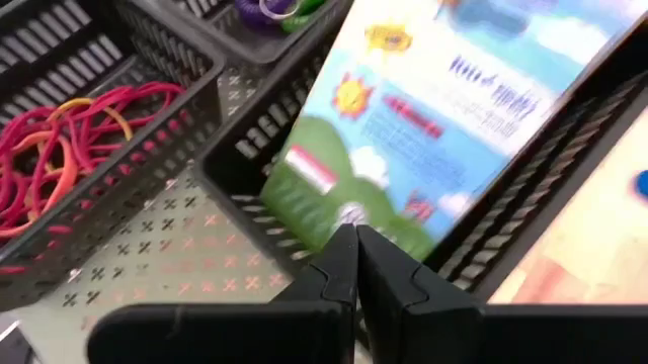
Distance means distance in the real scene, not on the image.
The Euclidean distance from the spot at <335, 239> to the spot at <75, 152> measures 0.154 m.
When the spot at <75, 152> and the spot at <558, 237> are compared by camera distance, the farther is the spot at <558, 237>.
Weighing the spot at <335, 239> against the spot at <586, 241> for camera distance, the nearer is the spot at <335, 239>.
